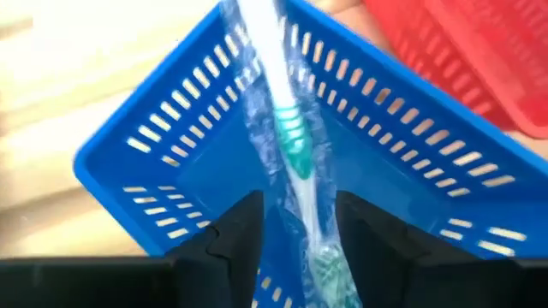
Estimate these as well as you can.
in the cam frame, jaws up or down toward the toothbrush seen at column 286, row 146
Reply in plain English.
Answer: Up, as the camera sees it.
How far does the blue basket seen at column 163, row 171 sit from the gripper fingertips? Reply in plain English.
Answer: That's about 7.9cm.
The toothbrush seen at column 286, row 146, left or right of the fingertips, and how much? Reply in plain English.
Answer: Just about 0.6cm left.
